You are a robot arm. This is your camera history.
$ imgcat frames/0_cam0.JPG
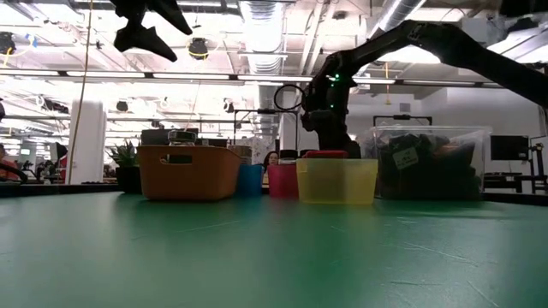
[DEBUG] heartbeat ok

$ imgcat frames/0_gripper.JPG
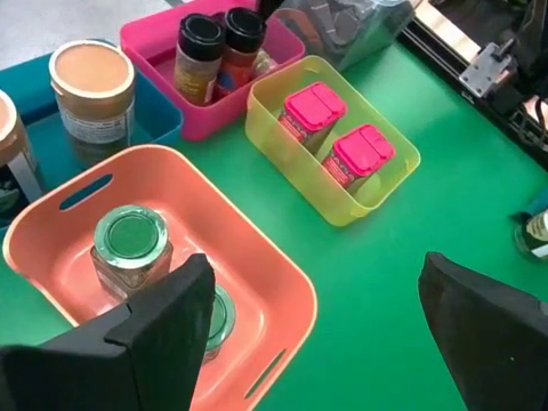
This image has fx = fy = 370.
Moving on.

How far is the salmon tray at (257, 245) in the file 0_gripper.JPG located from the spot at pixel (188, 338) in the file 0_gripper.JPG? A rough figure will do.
23 cm
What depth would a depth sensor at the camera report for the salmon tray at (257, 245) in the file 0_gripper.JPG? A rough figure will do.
31 cm
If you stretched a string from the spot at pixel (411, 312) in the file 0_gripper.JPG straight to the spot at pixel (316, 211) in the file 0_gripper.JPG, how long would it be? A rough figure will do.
15 cm
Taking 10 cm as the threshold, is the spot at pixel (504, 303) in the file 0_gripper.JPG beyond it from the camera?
no
